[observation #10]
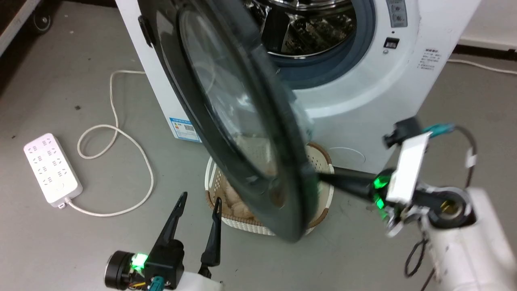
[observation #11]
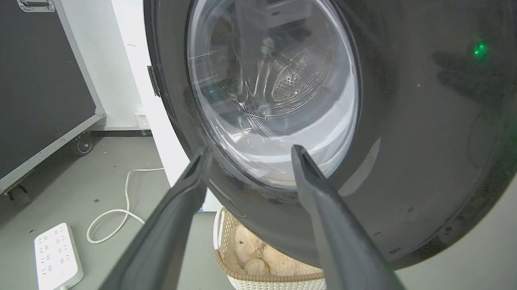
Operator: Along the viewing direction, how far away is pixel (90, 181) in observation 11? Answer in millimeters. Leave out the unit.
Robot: 865
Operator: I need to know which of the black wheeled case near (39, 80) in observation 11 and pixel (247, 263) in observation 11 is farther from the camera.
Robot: black wheeled case near (39, 80) in observation 11
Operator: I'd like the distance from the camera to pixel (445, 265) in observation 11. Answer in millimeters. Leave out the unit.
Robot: 521
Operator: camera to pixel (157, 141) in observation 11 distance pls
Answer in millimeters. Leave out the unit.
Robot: 512
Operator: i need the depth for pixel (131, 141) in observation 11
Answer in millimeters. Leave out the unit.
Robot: 1134
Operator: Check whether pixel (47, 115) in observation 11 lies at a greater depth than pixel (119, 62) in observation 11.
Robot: No.
